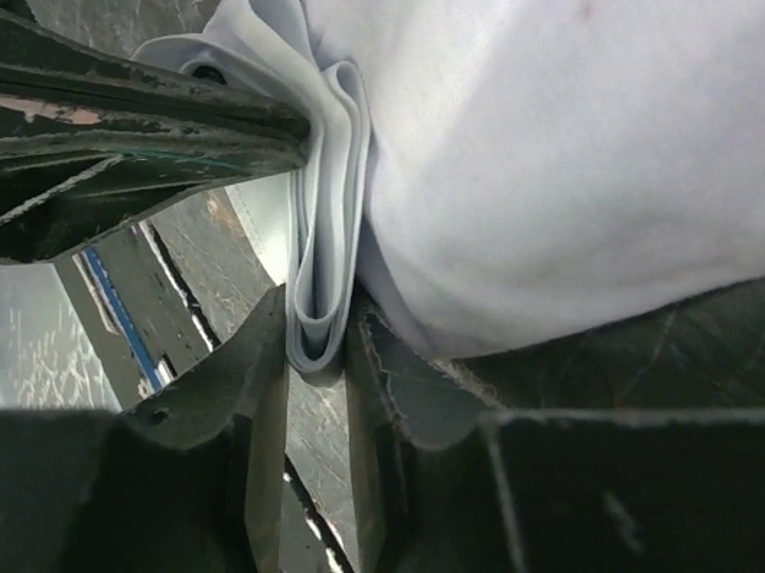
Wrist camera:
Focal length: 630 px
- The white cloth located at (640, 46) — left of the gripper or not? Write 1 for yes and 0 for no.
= 0
